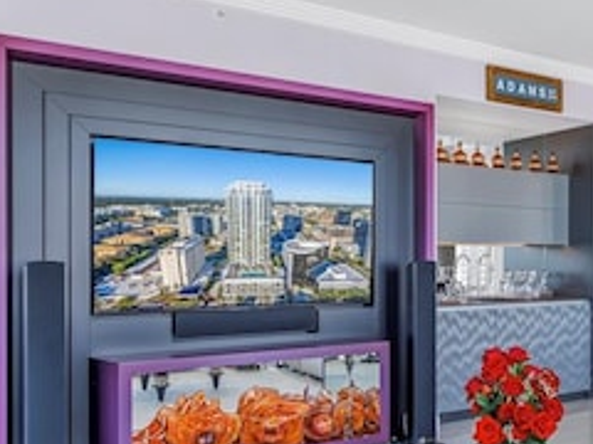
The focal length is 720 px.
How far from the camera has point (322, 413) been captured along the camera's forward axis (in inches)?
173

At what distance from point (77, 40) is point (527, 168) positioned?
378 centimetres

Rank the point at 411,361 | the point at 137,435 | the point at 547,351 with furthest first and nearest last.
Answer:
the point at 547,351
the point at 411,361
the point at 137,435

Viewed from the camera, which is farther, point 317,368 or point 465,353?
point 465,353

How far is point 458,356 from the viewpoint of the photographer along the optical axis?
544 cm

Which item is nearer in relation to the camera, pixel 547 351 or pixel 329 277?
pixel 329 277

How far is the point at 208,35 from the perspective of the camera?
4603mm

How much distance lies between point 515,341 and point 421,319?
4.50 feet

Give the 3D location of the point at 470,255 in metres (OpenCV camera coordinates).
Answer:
(1.62, 0.31, 6.57)

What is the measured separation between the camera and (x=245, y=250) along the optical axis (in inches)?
180

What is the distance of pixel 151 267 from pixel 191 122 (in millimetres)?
869

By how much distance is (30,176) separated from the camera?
416 centimetres

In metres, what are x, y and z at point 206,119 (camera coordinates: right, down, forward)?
(-0.47, -0.57, 4.55)

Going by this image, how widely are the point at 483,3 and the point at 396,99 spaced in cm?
84

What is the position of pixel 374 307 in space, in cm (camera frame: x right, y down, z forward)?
(54, 58, 491)

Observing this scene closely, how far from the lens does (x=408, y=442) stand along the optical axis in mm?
4641

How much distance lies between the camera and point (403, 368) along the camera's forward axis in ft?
15.7

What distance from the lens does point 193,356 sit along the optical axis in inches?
167

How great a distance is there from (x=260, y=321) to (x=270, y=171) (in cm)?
92

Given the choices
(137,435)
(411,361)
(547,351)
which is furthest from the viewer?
(547,351)

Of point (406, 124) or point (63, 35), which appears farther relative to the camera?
point (406, 124)

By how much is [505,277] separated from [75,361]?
151 inches

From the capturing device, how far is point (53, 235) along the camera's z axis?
4.19 metres
